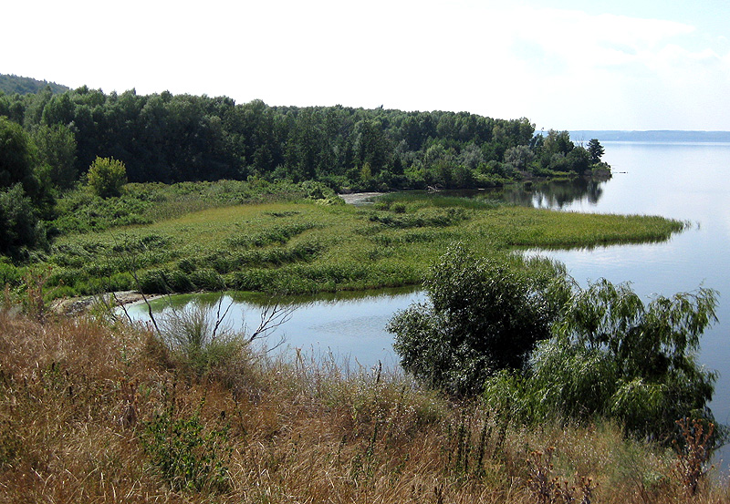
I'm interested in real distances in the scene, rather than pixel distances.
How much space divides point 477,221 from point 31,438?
120ft

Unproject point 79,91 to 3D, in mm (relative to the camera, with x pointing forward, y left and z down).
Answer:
(75188, 35509, -19998)

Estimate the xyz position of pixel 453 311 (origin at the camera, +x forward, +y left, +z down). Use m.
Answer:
(14.66, -2.16, 1.44)

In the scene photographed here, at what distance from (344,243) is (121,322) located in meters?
21.7

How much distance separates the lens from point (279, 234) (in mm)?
31906

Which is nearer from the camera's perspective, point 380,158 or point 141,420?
point 141,420

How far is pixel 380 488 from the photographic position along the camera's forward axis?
4648 mm

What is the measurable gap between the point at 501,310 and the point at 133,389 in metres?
9.94

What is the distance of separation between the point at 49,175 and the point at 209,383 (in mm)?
45059

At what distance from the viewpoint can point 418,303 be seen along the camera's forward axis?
1644 cm

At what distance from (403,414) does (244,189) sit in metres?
51.6

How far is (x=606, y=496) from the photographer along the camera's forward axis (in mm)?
5766

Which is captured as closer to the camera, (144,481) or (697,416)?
(144,481)

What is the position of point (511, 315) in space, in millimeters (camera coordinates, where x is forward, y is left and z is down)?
(14086, -3417, 1490)

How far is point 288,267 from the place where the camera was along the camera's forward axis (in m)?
26.2

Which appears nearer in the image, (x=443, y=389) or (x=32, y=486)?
(x=32, y=486)

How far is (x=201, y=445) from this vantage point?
488 centimetres

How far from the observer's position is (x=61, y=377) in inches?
237

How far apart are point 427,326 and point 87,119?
191 ft

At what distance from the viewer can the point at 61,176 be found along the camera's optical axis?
5172cm

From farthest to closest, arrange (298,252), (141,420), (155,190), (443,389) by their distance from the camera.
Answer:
(155,190), (298,252), (443,389), (141,420)

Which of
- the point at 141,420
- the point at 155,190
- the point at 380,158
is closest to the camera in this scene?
the point at 141,420

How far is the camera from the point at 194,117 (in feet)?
232
